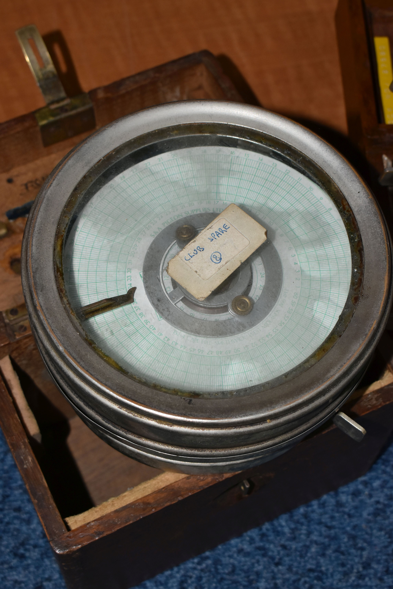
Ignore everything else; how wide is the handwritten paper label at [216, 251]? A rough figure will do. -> about 0.02m
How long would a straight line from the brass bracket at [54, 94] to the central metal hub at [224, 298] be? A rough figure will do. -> about 0.16m
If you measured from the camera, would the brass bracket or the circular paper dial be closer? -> the circular paper dial
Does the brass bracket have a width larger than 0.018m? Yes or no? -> yes
